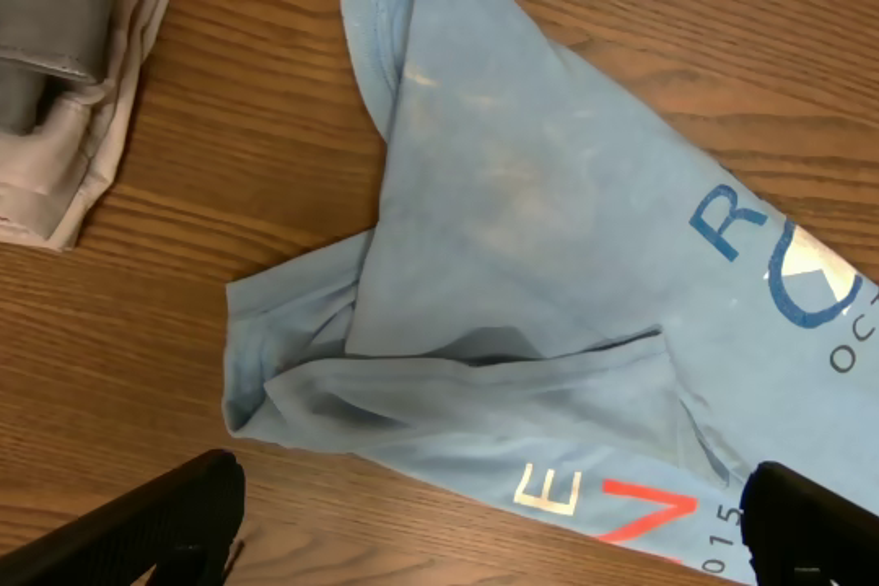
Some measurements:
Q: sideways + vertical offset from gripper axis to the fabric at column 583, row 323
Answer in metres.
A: Move 0.044 metres to the right and 0.059 metres down.
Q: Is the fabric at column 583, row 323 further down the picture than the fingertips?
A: No.
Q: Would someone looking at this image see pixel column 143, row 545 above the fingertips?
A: No.
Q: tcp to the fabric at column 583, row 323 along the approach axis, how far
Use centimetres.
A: Roughly 16.4 centimetres.
